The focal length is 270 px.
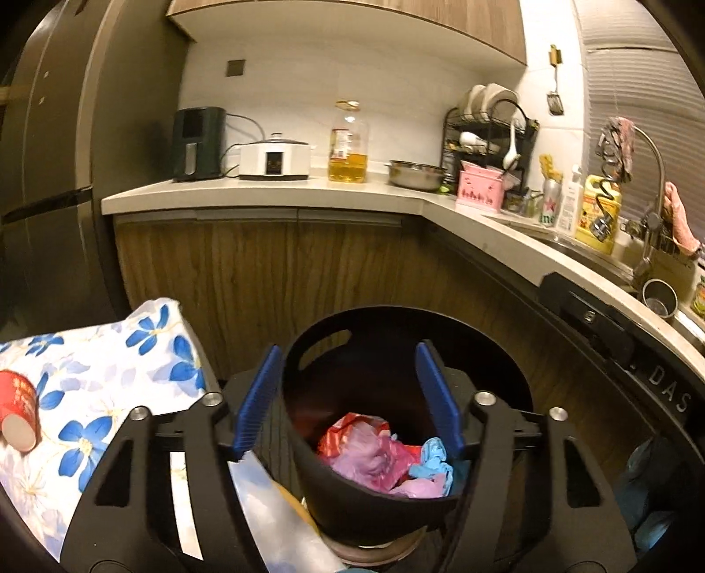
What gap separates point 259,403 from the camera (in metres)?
0.084

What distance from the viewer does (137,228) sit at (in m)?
0.611

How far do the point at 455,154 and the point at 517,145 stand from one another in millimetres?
350

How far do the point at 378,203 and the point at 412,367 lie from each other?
49.1cm

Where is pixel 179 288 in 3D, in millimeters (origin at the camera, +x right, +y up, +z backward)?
(-527, -23, -717)

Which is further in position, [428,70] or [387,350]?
[428,70]

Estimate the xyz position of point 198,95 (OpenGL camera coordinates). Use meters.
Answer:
(-0.711, 0.871, -0.890)

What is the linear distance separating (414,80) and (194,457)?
1.468 metres

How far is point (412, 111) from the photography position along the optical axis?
1103 millimetres

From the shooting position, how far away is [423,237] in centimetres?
75.9

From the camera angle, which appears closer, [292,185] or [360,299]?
[292,185]

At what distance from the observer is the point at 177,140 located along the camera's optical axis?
76.7cm

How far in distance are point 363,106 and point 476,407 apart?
4.292 feet

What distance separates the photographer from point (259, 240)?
707 mm

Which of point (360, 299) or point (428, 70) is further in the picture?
point (428, 70)

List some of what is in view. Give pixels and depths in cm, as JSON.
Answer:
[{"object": "pale L-shaped kitchen counter", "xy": [265, 194], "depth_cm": 64.5}, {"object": "round black plastic trash bin", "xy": [353, 506], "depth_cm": 13.0}]

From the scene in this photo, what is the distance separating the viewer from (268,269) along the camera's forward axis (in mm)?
746

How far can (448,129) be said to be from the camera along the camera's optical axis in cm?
113.8
